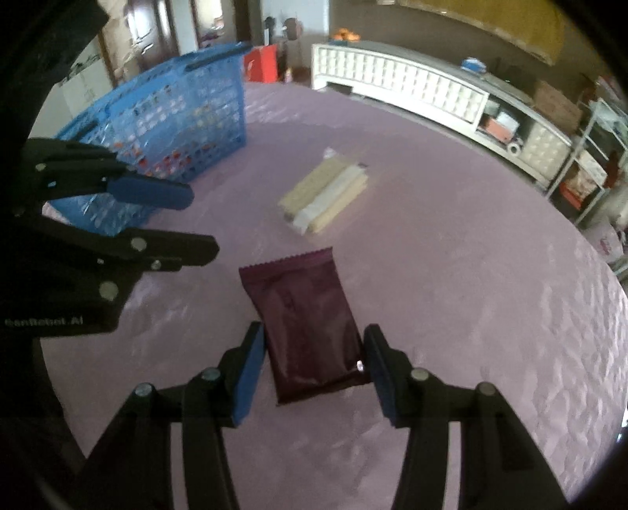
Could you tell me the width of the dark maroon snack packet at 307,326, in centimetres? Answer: From the image, the width of the dark maroon snack packet at 307,326 is estimated at 4.5 centimetres.
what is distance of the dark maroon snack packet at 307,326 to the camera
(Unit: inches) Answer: The dark maroon snack packet at 307,326 lies at roughly 4.6 inches from the camera.
